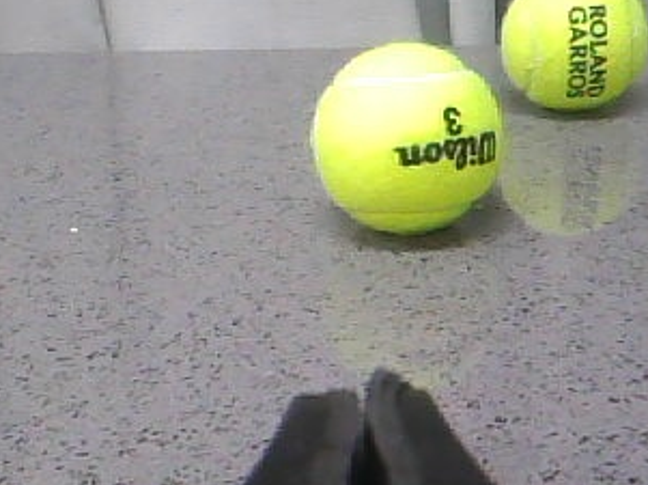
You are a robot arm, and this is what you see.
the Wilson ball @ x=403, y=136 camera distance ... 0.34 m
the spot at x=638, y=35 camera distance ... 0.47 m
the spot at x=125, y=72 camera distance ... 0.63 m
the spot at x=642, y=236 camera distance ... 0.37 m
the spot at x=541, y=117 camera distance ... 0.50 m
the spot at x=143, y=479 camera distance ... 0.26 m
